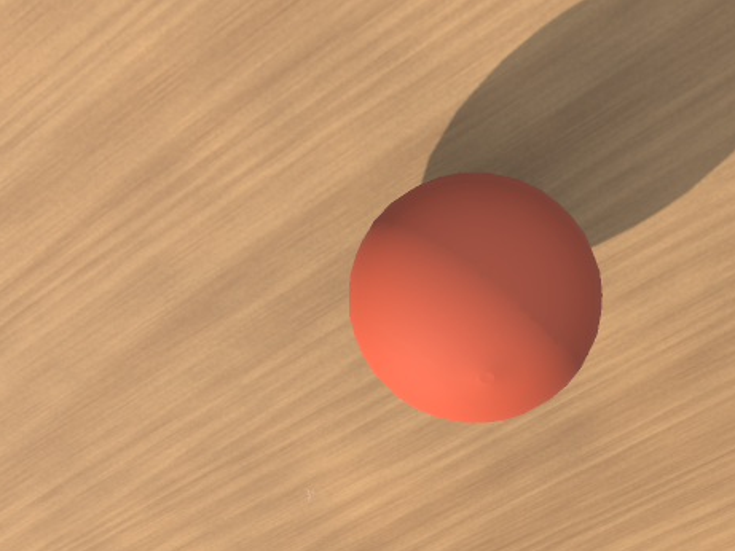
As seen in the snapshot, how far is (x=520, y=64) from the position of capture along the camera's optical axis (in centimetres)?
16.6

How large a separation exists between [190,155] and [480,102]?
4.9cm

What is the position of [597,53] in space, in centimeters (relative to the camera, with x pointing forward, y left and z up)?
(16.6, -3.6, 3.5)

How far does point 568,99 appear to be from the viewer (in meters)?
0.17

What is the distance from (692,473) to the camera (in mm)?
218

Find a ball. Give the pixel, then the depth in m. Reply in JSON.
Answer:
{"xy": [475, 296], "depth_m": 0.147}

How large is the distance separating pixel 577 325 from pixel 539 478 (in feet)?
0.24

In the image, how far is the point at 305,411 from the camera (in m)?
0.21

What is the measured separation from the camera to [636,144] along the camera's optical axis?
0.574 feet

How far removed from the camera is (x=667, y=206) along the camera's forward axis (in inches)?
7.15

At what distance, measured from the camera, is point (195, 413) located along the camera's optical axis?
20.7 centimetres

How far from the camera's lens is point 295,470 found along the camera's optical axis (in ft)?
0.71

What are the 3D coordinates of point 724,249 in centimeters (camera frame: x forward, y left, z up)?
(18.7, -6.3, 0.5)
